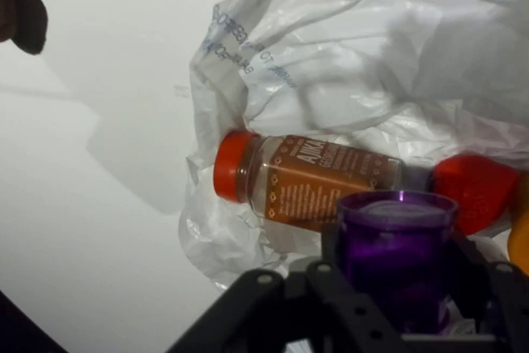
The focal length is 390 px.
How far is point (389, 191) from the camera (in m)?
0.200
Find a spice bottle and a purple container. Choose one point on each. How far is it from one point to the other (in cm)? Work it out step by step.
Spice bottle: pixel (288, 174), depth ~ 21.6 cm
Purple container: pixel (395, 223), depth ~ 15.1 cm
Offset in the image plane ~ 5.1 cm
Depth offset = 21.6 - 15.1 = 6.5 cm
Straight-line distance = sqrt(offset in the image plane**2 + depth offset**2) = sqrt(5.1**2 + 6.5**2) = 8.3 cm
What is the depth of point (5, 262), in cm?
41.6
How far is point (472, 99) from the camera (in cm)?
18.1
